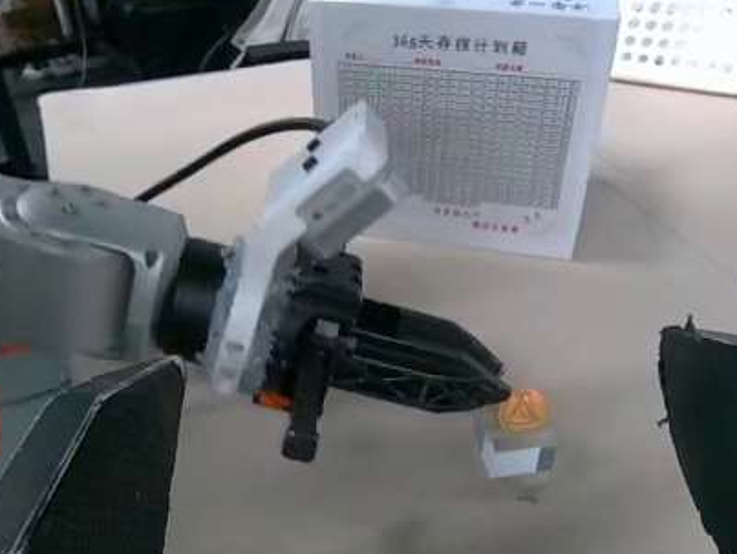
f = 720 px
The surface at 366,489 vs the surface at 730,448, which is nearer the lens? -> the surface at 730,448
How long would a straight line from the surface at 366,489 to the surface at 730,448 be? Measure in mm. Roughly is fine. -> about 236 millimetres
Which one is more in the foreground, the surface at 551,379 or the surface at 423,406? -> the surface at 423,406
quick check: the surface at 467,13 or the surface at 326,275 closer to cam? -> the surface at 326,275
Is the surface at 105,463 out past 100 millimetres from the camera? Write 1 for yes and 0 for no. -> 0
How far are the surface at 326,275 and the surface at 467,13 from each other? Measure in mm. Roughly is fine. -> about 202 millimetres
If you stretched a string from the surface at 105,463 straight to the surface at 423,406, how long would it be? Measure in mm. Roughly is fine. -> about 214 millimetres
